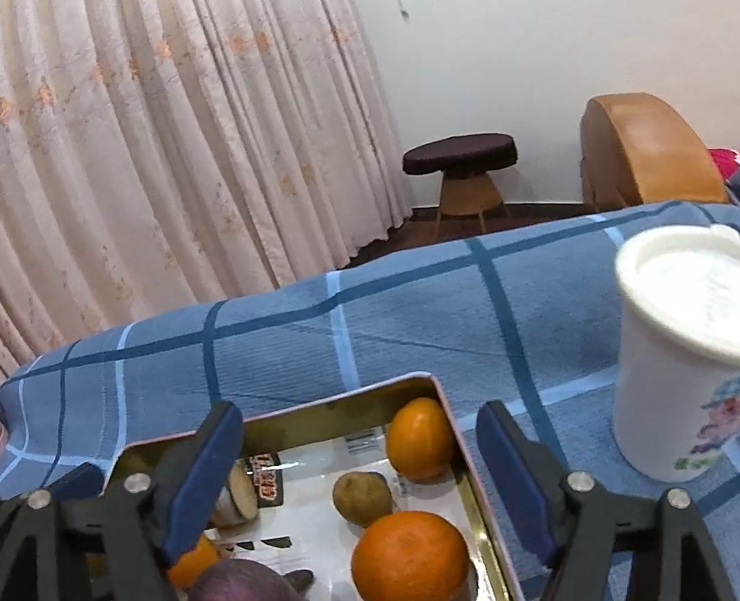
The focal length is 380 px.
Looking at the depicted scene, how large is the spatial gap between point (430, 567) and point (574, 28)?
2.375 metres

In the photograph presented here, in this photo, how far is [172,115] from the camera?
1048 millimetres

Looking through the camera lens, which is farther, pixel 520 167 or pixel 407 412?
pixel 520 167

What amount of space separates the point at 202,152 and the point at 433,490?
4.292ft

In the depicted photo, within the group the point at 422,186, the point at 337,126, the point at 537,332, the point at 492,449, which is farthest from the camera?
the point at 422,186

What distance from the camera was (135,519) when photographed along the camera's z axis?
0.181ft

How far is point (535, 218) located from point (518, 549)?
2.340 metres

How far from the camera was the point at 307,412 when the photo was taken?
18.7 centimetres

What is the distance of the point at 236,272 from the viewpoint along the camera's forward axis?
4.520ft

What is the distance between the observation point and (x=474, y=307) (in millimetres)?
226

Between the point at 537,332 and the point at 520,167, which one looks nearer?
the point at 537,332

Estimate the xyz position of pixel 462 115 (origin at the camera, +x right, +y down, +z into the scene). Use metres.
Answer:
(0.584, -1.155, 2.087)

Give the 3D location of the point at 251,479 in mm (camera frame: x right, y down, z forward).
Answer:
(-68, 104, 193)

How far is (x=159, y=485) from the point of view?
0.068 metres

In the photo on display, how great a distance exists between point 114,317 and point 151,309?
151mm

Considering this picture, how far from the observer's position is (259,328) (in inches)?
10.30

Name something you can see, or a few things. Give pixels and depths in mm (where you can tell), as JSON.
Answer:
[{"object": "shallow gold-rimmed tin tray", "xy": [465, 477]}, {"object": "brownish small fruit", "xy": [361, 497], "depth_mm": 153}]

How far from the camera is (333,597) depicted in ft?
0.425
